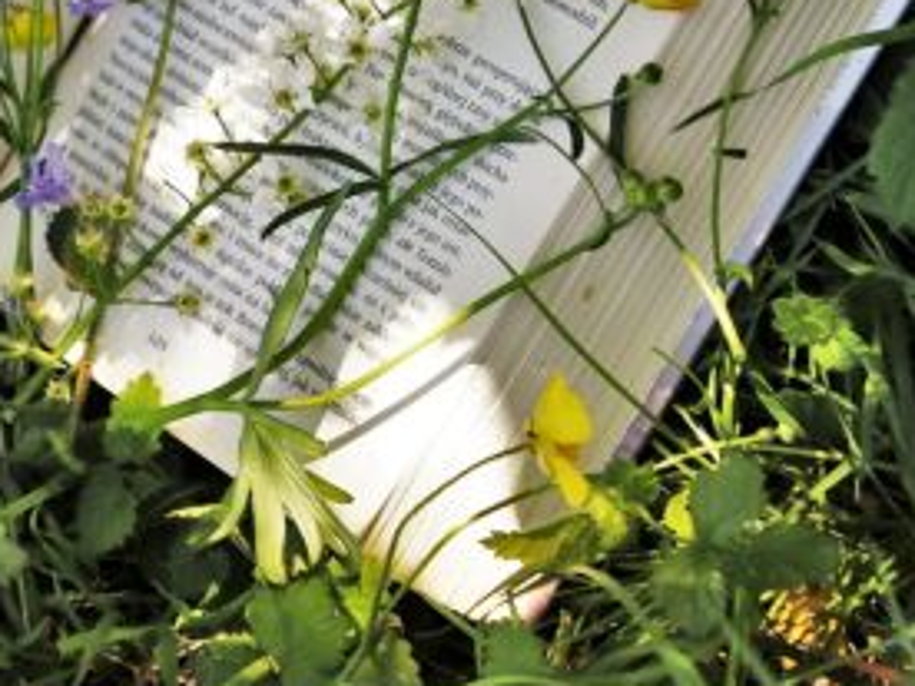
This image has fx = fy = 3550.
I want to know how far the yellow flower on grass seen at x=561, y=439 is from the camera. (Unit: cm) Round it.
75 cm.
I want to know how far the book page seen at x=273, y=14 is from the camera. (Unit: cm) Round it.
79 cm.
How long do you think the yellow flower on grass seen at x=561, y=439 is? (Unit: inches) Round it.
1 in.
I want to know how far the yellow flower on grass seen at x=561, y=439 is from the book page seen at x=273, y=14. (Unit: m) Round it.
~0.11 m
